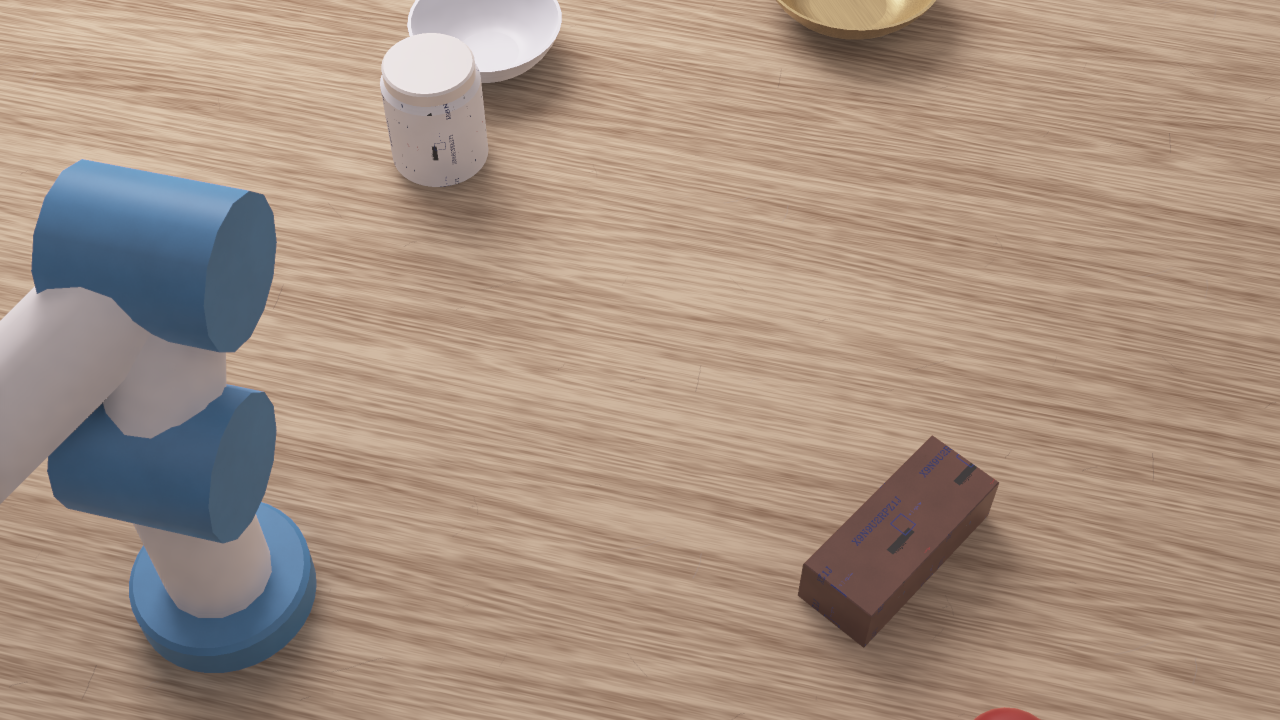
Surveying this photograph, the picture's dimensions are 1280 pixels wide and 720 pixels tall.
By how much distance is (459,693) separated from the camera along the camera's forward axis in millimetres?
1095

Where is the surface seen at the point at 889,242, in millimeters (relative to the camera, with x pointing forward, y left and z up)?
(1348, -216, 102)

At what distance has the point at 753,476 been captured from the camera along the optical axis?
47.41 inches

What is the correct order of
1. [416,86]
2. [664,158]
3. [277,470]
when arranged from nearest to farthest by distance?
[277,470], [416,86], [664,158]

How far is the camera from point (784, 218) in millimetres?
1365

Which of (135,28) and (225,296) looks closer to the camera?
(225,296)

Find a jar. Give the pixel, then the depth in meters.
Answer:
(434, 109), 1.309 meters

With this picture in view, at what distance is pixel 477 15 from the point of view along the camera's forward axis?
59.34 inches

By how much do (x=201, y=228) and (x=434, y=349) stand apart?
1.359 ft

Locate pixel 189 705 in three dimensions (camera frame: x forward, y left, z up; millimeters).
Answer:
(1089, 315, -241)

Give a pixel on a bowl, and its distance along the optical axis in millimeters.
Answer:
(493, 31), 1504 millimeters

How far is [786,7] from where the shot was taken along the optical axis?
1.461 m

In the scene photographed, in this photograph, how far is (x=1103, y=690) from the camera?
3.601 ft

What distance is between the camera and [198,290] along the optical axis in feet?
2.868

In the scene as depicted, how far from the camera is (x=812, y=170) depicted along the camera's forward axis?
55.09 inches

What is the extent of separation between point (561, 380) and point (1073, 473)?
0.408m

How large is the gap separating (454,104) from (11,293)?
0.405 metres

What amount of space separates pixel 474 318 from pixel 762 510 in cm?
29.6

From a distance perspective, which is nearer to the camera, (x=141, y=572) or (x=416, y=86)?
(x=141, y=572)
